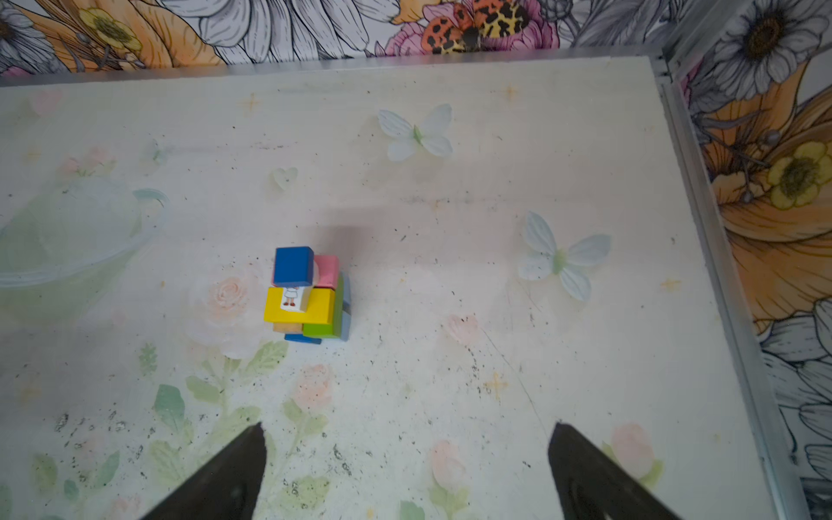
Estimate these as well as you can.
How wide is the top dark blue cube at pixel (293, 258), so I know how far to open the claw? about 33 mm
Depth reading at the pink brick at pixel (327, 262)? about 279 mm
